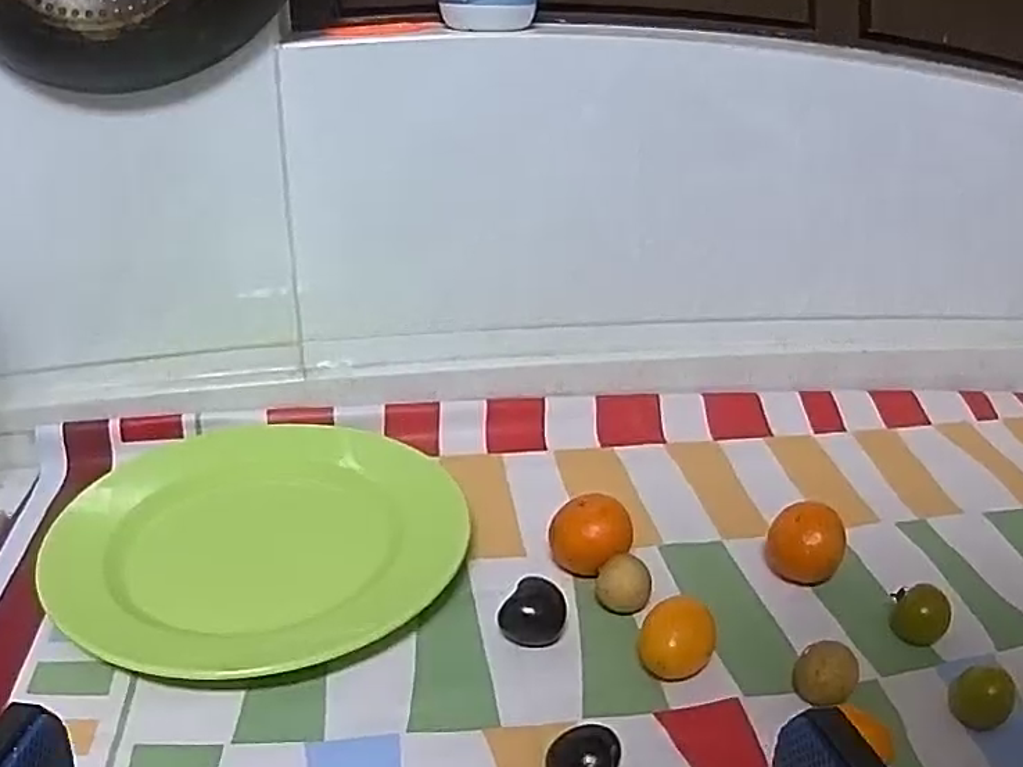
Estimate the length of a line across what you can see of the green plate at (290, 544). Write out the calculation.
True size: about 21.6 cm
Edges: (36, 583), (468, 521)
Size in pixels = sqrt((468 - 36)^2 + (583 - 521)^2) = 436 px
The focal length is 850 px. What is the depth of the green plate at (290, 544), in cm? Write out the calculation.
Depth = focal length * true size / size in pixels = 850 * 21.6 / 436 = 42.1 cm
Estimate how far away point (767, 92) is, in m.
0.464
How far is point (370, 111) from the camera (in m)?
0.457
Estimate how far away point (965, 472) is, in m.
0.473
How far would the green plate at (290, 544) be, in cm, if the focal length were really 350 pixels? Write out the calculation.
Depth = focal length * true size / size in pixels = 350 * 21.6 / 436 = 17.3 cm
